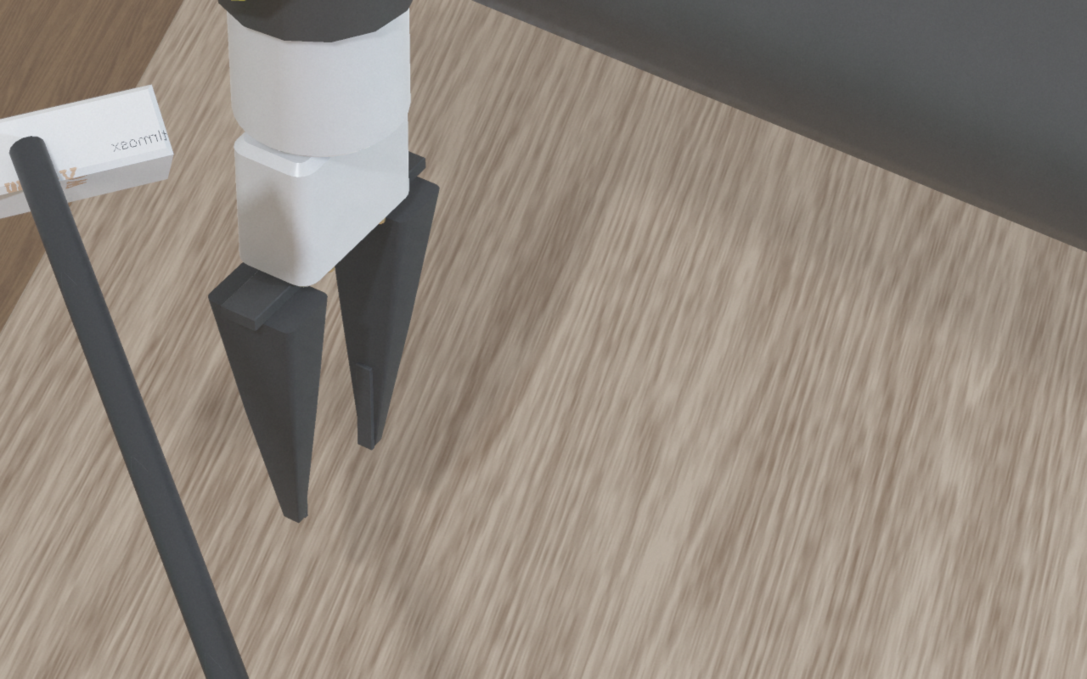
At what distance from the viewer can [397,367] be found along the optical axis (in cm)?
169.4

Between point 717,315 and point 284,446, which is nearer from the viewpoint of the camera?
point 284,446

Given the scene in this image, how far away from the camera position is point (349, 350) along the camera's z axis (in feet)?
5.543

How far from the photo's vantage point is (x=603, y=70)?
209.8 centimetres

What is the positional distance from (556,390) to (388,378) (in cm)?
21.9

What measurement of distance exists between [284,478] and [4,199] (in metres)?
0.329

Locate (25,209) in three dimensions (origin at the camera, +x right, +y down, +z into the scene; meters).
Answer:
(-0.166, -0.042, 1.368)

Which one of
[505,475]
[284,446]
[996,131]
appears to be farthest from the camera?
[505,475]

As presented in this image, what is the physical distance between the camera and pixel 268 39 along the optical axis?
4.986ft

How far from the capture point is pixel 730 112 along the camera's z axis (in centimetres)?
206.6

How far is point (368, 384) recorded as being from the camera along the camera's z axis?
1.692 m

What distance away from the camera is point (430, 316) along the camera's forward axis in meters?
1.945

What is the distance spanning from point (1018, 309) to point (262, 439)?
43.8 centimetres

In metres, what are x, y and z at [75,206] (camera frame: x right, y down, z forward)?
(-0.222, -0.063, 2.020)

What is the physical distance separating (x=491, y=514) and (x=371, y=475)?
0.059 metres

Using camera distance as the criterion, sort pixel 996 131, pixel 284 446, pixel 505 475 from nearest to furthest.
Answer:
pixel 996 131 → pixel 284 446 → pixel 505 475

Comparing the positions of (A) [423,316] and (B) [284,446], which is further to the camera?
(A) [423,316]

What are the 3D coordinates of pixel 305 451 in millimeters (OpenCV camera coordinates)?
(-92, 43, 1649)

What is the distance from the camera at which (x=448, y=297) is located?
6.417 feet

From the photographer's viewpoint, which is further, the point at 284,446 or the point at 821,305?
the point at 821,305

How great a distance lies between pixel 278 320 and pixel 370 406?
122 millimetres

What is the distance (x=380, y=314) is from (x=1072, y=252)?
17.05 inches

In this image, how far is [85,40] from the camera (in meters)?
3.436
